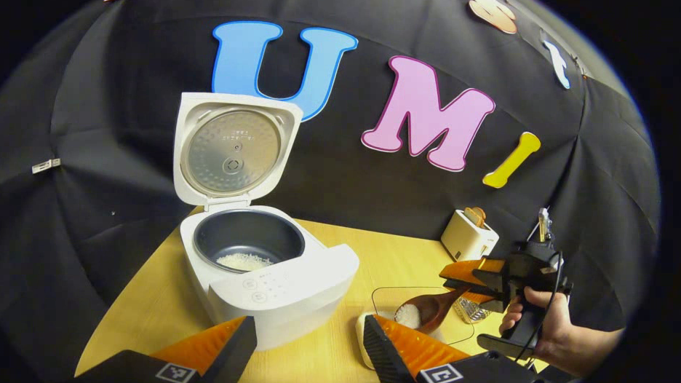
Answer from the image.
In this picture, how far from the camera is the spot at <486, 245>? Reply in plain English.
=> The spot at <486, 245> sits about 0.703 m away.
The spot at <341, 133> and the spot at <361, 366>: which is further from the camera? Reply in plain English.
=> The spot at <341, 133> lies farther out.
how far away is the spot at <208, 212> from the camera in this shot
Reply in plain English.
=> Estimated at 0.423 m.
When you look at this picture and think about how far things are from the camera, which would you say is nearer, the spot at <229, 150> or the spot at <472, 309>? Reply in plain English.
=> The spot at <229, 150> is the nearer one.
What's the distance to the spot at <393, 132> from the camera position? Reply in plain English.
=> It's about 0.589 m away.
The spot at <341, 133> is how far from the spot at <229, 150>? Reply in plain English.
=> I'd say 0.290 m.
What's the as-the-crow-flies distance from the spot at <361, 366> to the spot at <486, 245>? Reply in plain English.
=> About 0.645 m.
